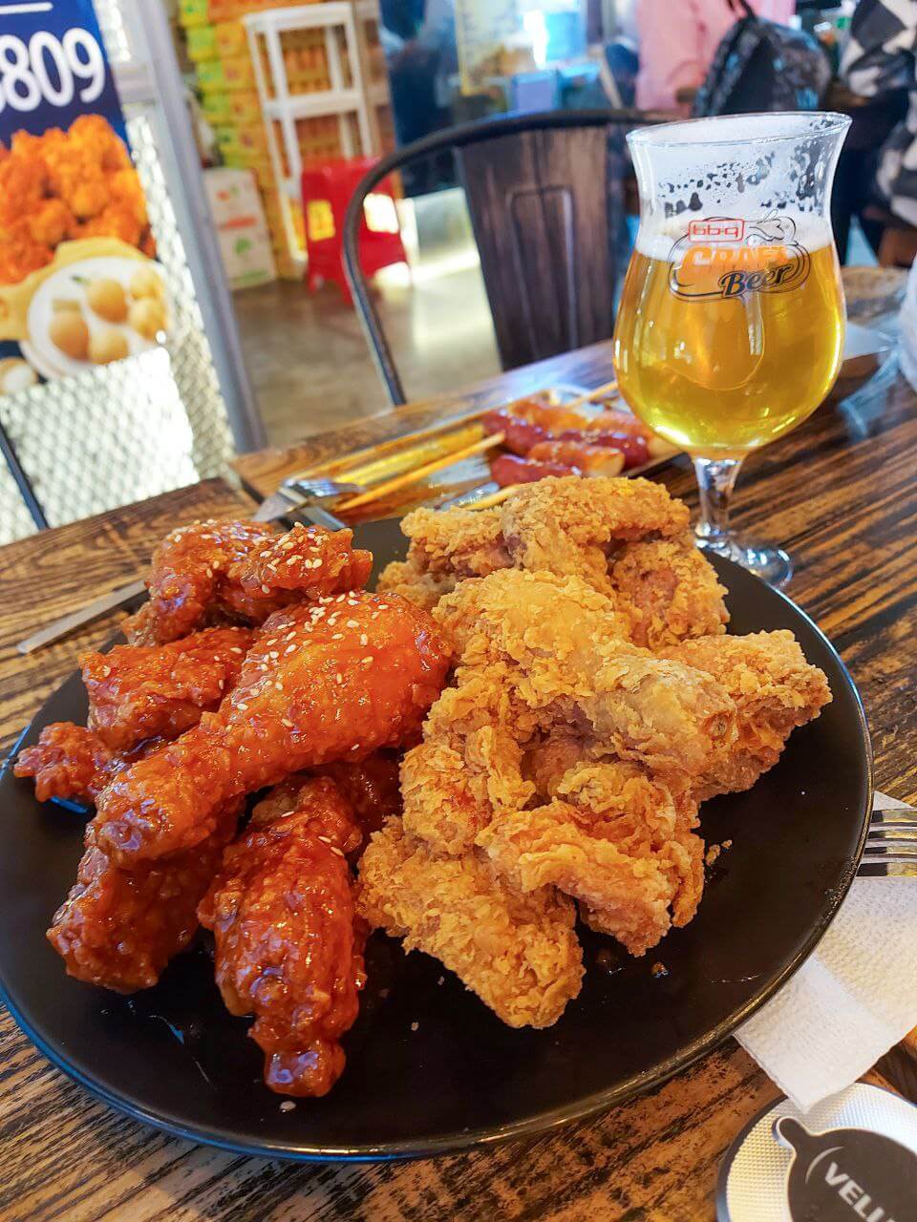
1. The beer glass at x=732, y=296 — depth? In centimeters, please. Format: JSON
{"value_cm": 41.4}
2. please estimate depth for the point at x=897, y=593
In centimeters, please. Format: JSON
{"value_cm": 44.9}
3. How distant is the point at x=503, y=545 from the beer glass at x=732, y=296? In centimeters, please. Format: JSON
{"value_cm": 12.3}
4. If you stretched a string from the point at x=32, y=943 straight to the fried chicken at x=283, y=719, how long would it be? In centimeters, please. Format: JSON
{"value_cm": 9.6}
5. From the viewpoint of this shot, is the point at x=503, y=545 under 25 cm away? Format: JSON
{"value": false}
